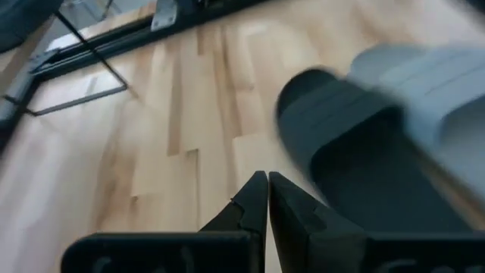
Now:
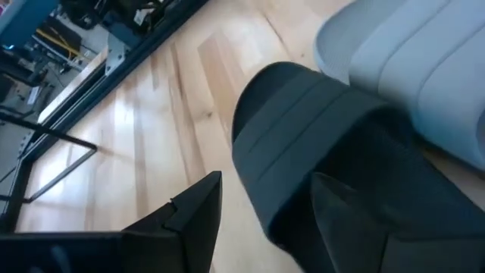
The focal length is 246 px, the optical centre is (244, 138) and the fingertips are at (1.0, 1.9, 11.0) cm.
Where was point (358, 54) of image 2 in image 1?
[383, 76]
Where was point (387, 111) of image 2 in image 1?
[394, 111]
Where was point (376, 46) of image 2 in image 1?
[396, 75]
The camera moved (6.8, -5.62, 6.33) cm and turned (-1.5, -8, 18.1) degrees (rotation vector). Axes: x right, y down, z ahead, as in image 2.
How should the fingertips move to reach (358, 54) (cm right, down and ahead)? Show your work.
Same point in image 1: (383, 76)
Lens distortion: small
Without the rotation = (383, 76) rotated by (1.5, 8, -18.1) degrees = (403, 13)
Parallax in x = 403 - 358 = 45 px
Pixels from centre = 403 - 244 = 159 px
Depth = (focal length * move right - pixels from centre * move ahead) / parallax = (246 * 6.8 - 159 * 6.33) / 45 = (1672.8 - 1006.47) / 45 = 666.33 / 45 = 14.8 cm
Right of the camera = (x - centre x) * depth / focal length = (358 - 244) * 14.8 / 246 = 6.9 cm
Down from the camera = (y - centre y) * depth / focal length = (54 - 138) * 14.8 / 246 = -5.1 cm
Offset = (right, down, depth) - fingertips = (6.9, -5.1, 14.8) - (1.0, 1.9, 11.0) = (5.9, -7.0, 3.8) cm
Would the fingertips close on that exact spot? no
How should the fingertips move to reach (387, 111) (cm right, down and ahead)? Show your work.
Same point in image 1: (394, 111)
Lens distortion: small
Without the rotation = (394, 111) rotated by (1.5, 8, -18.1) degrees = (427, 46)
Parallax in y = 46 - 111 = -65 px
Pixels from centre = 46 - 138 = -92 px
Depth = (focal length * move down - pixels from centre * move ahead) / parallax = (246 * (-5.62) - (-92) * 6.33) / (-65) = (-1382.52 - (-582.36)) / (-65) = -800.16 / (-65) = 12.3 cm
Right of the camera = (x - centre x) * depth / focal length = (387 - 244) * 12.3 / 246 = 7.2 cm
Down from the camera = (y - centre y) * depth / focal length = (111 - 138) * 12.3 / 246 = -1.4 cm
Offset = (right, down, depth) - fingertips = (7.2, -1.4, 12.3) - (1.0, 1.9, 11.0) = (6.2, -3.3, 1.3) cm
Would the fingertips close on that exact spot? no
